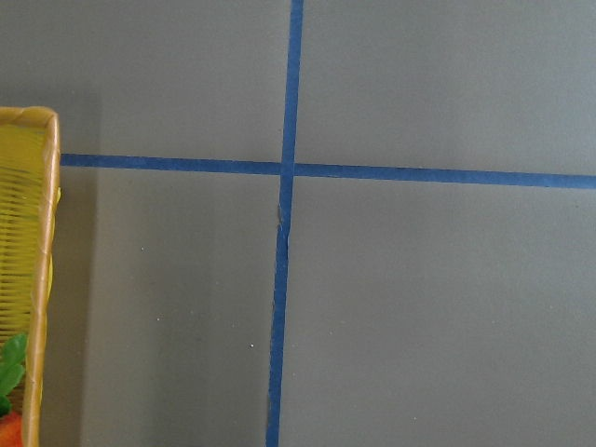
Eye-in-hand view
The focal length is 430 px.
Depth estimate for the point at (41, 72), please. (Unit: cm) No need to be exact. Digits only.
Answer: 36
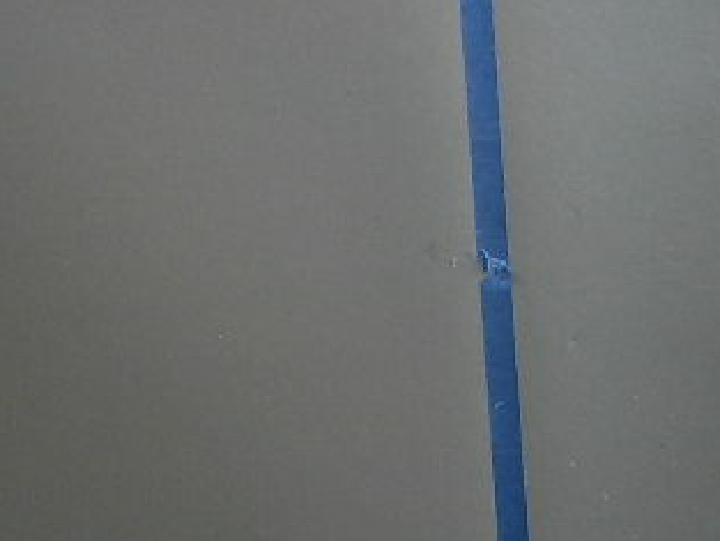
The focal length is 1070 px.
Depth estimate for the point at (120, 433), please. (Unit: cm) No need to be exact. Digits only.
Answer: 33
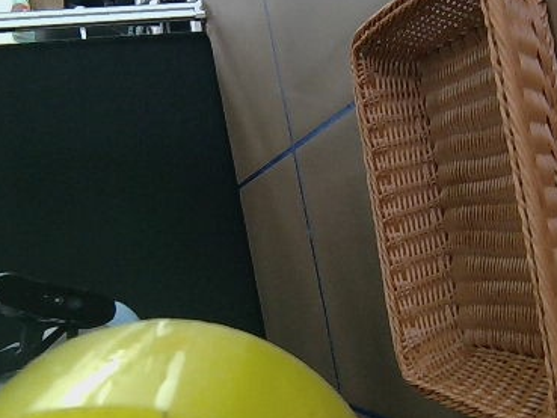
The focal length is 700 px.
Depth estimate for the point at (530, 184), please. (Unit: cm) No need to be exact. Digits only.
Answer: 44
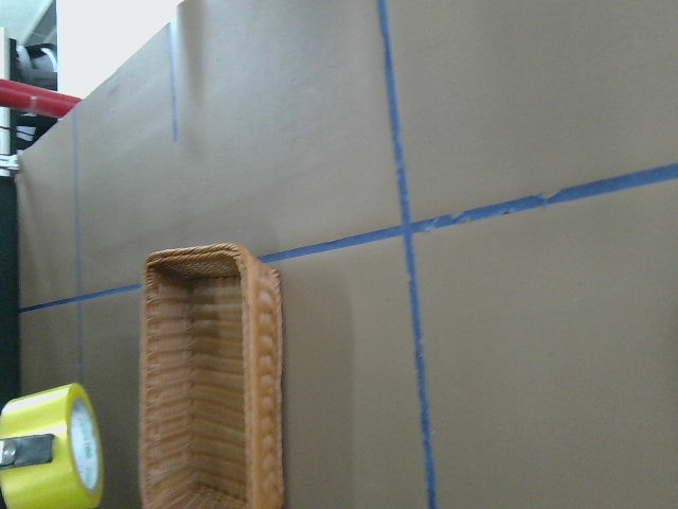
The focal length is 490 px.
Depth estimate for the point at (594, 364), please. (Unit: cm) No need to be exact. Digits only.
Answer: 34
